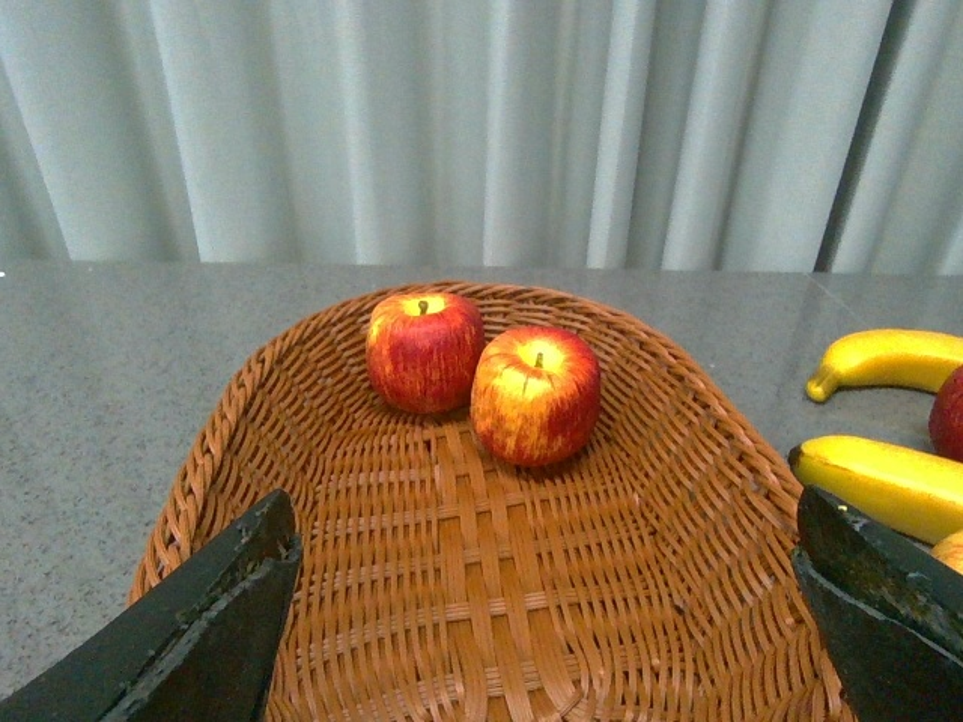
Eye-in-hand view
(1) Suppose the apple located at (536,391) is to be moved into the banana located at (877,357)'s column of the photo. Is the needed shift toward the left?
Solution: no
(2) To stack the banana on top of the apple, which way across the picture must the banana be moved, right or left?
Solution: left
